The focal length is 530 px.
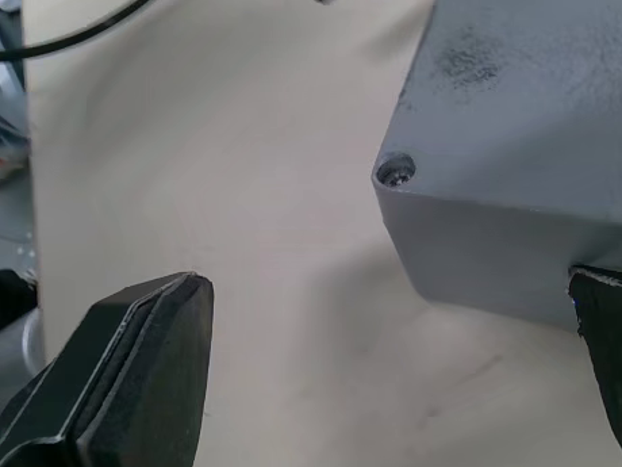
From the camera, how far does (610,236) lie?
83 mm

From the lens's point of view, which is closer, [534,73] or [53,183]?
[534,73]

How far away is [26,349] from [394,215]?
28.0 cm

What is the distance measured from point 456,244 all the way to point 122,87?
201 mm

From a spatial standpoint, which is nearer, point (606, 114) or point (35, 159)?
point (606, 114)

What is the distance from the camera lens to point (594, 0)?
0.10 m

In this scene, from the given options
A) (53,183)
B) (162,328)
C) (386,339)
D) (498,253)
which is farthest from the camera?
(53,183)

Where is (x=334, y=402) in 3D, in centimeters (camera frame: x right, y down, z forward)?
(0.7, 4.7, 14.3)

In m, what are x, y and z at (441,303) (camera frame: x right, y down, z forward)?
(0.037, 0.020, 0.146)

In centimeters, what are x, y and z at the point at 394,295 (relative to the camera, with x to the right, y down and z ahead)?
(2.4, 1.8, 15.3)

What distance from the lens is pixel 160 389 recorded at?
69 mm

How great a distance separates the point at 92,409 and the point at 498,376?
0.10 meters

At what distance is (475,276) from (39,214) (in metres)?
0.20

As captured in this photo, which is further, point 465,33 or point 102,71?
point 102,71

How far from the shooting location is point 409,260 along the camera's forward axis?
4.74 inches

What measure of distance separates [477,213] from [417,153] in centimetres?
1.6

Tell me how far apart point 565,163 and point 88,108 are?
0.753 feet

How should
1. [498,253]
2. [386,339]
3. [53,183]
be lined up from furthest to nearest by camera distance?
[53,183] > [386,339] > [498,253]

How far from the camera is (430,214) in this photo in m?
0.10

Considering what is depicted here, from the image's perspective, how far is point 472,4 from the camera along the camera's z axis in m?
0.12

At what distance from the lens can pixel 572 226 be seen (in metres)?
0.09

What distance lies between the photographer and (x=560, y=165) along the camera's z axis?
0.09m

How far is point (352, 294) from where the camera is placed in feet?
0.52
